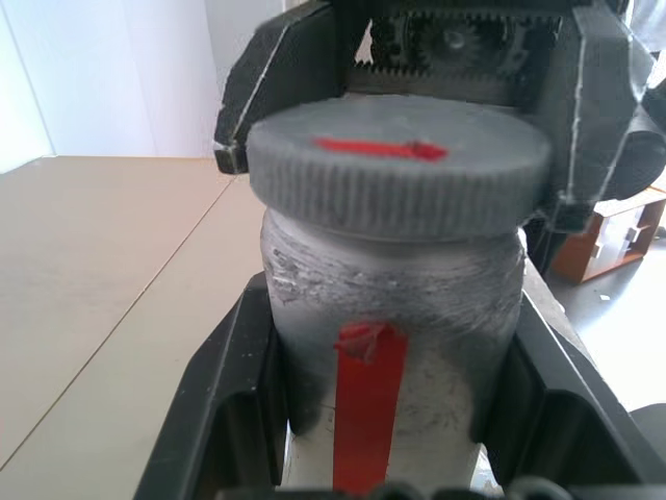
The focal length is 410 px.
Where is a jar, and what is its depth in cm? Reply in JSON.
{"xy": [391, 343], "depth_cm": 5.7}
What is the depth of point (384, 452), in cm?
6.9
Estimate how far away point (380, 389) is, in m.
0.061
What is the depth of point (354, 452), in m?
0.069
